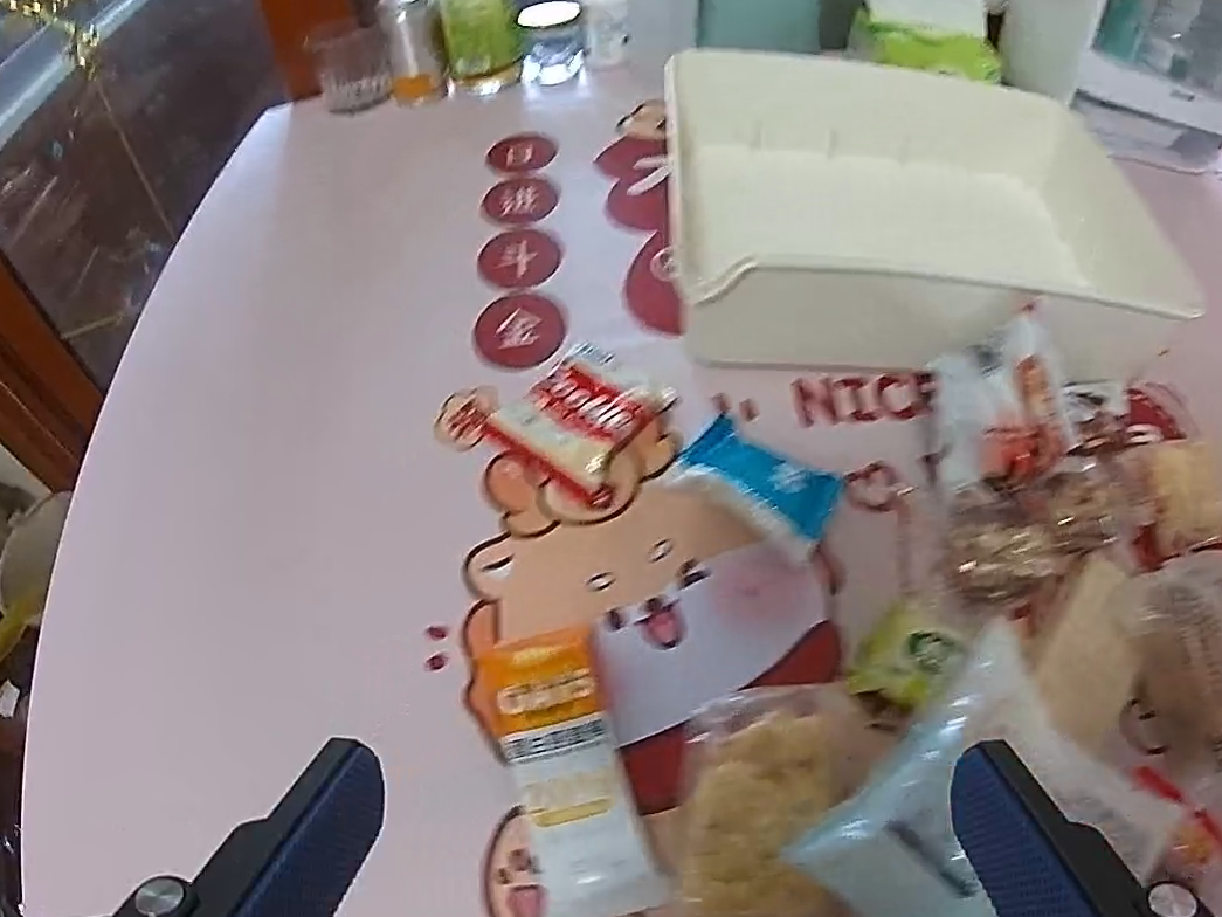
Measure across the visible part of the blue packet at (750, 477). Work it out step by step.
Actual size: about 7.3 cm
Edge pixels: (692, 443), (825, 523)
Size in the image = sqrt((825 - 692)^2 + (523 - 443)^2) = 155 px
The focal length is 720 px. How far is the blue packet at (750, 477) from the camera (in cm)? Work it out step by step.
Depth = focal length * actual size / size in the image = 720 * 7.3 / 155 = 33.9 cm
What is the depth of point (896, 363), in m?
0.372
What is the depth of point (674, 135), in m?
0.351
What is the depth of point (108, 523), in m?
0.341
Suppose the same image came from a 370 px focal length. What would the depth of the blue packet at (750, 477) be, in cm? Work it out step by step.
Depth = focal length * actual size / size in the image = 370 * 7.3 / 155 = 17.4 cm
